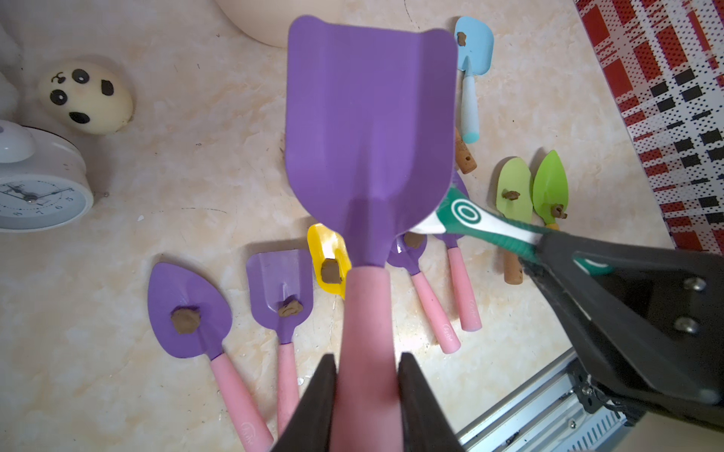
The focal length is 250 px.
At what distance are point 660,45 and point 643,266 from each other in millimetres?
615

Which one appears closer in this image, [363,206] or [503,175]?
[363,206]

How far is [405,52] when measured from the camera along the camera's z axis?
0.359ft

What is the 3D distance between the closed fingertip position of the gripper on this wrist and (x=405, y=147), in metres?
0.09

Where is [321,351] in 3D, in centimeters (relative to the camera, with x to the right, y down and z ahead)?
(-5.5, 14.9, 31.4)

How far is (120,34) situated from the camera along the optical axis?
0.30 m

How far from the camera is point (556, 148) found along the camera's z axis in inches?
17.34

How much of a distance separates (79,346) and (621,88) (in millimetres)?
956

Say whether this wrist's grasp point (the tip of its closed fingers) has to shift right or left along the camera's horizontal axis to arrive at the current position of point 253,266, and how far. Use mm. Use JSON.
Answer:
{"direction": "left", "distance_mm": 127}

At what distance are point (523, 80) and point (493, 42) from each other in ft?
0.28

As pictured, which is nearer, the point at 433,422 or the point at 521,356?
the point at 433,422

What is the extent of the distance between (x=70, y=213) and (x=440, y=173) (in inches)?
13.75

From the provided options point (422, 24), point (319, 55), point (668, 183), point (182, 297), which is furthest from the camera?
point (668, 183)

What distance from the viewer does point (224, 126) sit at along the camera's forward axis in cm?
31.6

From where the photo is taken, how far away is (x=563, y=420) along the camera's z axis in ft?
1.24

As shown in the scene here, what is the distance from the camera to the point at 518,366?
1.231ft

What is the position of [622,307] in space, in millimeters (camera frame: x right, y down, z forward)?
(124, 38, 123)

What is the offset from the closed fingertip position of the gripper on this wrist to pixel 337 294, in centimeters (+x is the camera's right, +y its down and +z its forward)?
(-3.5, 3.3, 22.4)

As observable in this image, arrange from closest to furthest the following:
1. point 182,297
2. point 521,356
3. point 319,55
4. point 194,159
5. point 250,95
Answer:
point 319,55 → point 182,297 → point 194,159 → point 250,95 → point 521,356

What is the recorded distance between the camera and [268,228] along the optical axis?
0.32m

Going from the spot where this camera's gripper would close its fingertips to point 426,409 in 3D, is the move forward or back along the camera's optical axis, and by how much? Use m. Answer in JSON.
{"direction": "back", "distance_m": 0.028}

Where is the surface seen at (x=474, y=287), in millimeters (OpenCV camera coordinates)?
(159, 88, 373)

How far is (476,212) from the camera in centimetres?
13.7

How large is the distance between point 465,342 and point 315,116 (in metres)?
0.36

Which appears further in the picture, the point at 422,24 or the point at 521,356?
the point at 422,24

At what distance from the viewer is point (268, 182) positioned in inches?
12.65

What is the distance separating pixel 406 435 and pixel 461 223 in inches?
3.60
